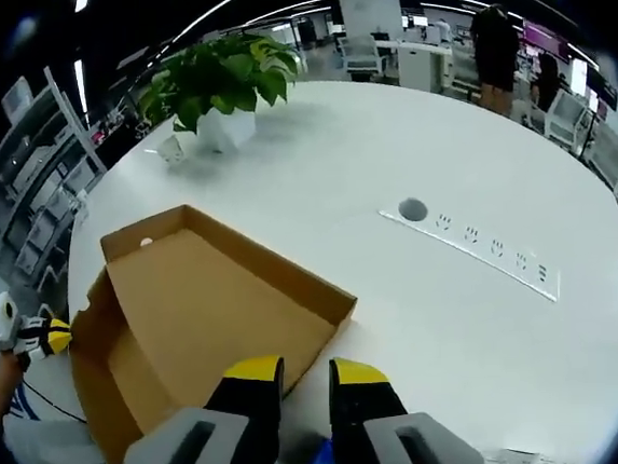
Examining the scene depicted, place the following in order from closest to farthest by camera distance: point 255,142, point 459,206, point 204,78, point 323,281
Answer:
point 323,281 → point 459,206 → point 204,78 → point 255,142

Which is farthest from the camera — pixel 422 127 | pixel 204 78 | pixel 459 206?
pixel 422 127

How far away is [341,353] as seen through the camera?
19.6cm

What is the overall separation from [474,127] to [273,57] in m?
0.491

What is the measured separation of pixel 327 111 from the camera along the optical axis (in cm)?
56.0

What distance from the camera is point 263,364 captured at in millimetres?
91

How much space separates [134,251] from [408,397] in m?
0.383

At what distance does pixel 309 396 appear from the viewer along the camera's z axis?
0.567ft

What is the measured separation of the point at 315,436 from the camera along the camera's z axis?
0.475 feet

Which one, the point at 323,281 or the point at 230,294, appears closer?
the point at 323,281

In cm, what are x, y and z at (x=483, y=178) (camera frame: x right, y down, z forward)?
(30.0, -10.0, 30.2)

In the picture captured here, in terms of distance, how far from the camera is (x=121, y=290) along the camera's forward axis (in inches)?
7.46

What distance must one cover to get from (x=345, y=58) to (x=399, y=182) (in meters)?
2.959

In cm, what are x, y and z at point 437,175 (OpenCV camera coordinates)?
(21.0, -9.7, 32.5)

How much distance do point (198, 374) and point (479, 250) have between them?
0.325m

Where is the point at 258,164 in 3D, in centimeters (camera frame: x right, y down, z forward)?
(-10.2, -13.8, 44.2)

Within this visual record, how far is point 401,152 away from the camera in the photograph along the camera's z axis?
1.238 ft

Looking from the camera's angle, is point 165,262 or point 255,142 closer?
point 165,262

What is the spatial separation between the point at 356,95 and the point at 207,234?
0.619m

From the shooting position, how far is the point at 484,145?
36.4 centimetres

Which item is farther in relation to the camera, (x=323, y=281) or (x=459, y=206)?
(x=459, y=206)

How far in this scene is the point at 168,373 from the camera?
12.6 cm

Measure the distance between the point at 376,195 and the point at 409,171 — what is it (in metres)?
0.086
